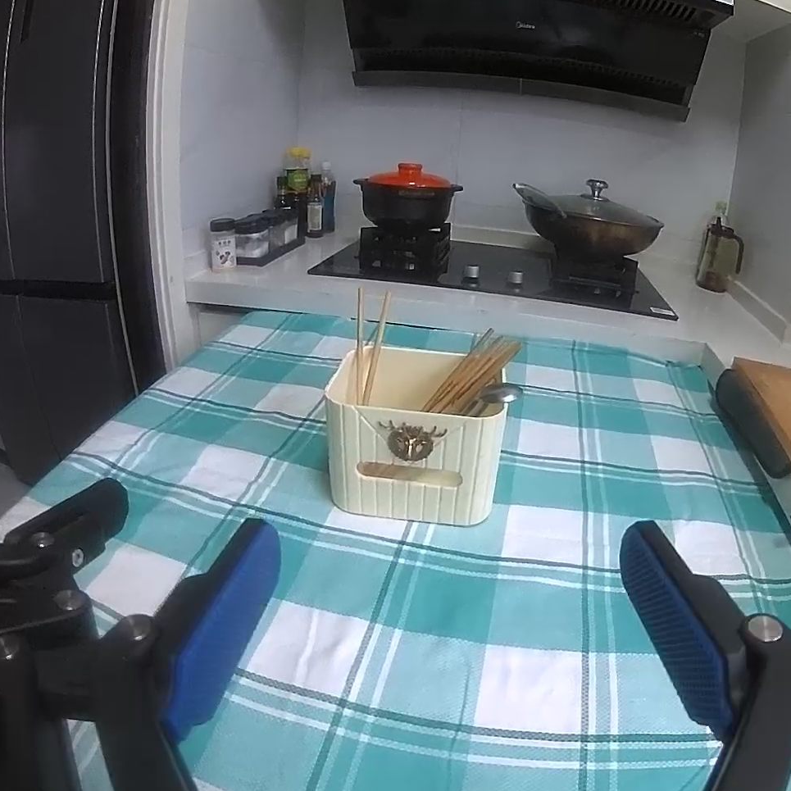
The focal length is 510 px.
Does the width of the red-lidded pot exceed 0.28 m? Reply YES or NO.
NO
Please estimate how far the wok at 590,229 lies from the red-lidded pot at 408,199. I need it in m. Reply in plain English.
roughly 0.390 m
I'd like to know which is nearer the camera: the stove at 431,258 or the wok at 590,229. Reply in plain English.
The wok, it seems.
